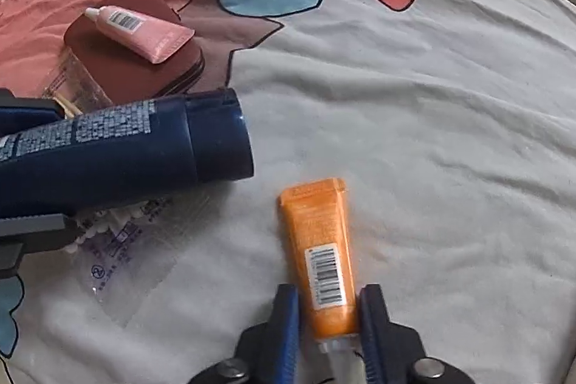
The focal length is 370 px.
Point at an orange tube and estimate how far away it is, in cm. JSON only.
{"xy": [315, 209], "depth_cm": 13.2}
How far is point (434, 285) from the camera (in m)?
0.127
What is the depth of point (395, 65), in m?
0.163
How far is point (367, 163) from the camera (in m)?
0.145
